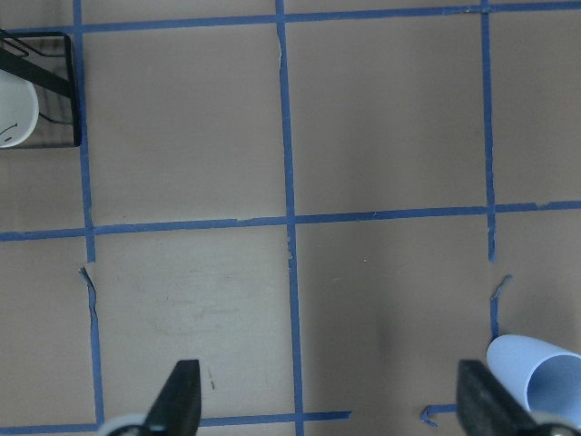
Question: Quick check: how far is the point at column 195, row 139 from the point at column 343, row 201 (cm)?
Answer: around 19.1cm

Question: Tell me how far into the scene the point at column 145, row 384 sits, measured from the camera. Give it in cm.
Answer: around 50.8cm

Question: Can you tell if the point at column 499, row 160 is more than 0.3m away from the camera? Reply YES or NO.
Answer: YES

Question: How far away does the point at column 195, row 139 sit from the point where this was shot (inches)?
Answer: around 19.8in

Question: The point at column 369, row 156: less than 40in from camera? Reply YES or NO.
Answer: YES

